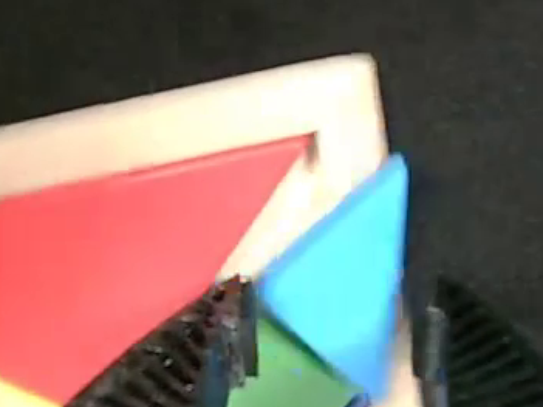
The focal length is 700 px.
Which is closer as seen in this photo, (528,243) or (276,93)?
(276,93)

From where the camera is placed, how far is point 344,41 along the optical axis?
0.131 metres

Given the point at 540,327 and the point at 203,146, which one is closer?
the point at 203,146

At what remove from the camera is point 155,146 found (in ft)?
0.419

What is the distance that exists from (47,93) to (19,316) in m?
0.043

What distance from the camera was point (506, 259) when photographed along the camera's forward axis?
14.8 cm

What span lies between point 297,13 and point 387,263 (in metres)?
0.051

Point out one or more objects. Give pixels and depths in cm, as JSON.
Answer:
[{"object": "blue triangle", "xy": [342, 257], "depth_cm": 13.4}]

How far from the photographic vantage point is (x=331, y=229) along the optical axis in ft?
0.432

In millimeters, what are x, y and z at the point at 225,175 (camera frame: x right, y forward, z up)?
(-9, 130, 5)

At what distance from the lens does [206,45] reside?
0.427ft

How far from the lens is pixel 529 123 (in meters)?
0.138

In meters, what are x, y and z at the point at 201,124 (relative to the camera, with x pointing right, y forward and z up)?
(-0.012, 0.127, 0.014)

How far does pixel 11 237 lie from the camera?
133mm

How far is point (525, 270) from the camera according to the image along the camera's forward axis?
0.489 ft

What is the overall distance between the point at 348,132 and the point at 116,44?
45 mm
